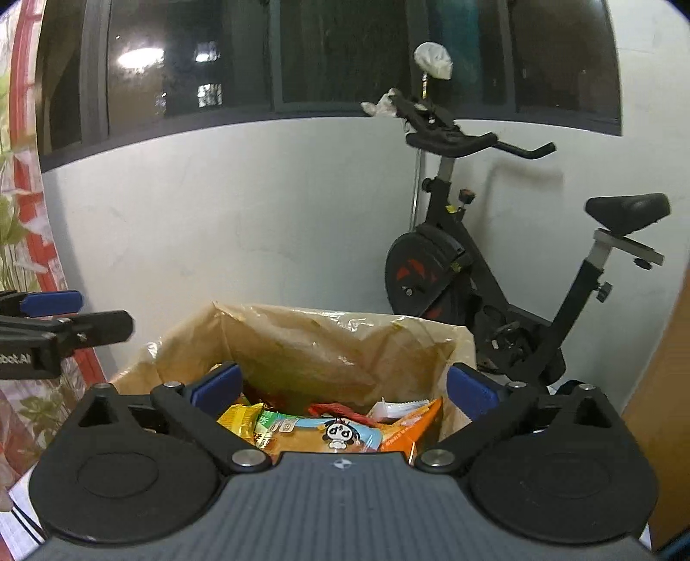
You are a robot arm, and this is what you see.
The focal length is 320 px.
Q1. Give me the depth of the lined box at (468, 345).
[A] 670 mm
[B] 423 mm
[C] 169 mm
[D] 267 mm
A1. D

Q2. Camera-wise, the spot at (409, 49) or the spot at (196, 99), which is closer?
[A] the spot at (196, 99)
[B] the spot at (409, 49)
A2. A

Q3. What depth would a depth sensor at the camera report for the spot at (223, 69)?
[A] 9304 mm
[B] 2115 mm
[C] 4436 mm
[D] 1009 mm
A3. D

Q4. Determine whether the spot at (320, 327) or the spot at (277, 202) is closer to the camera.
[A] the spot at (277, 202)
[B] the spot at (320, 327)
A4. B

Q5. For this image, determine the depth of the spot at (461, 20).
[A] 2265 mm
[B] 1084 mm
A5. B

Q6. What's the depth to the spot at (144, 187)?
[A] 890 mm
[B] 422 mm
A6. A

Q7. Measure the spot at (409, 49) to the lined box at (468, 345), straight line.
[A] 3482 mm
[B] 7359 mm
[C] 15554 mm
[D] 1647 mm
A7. D

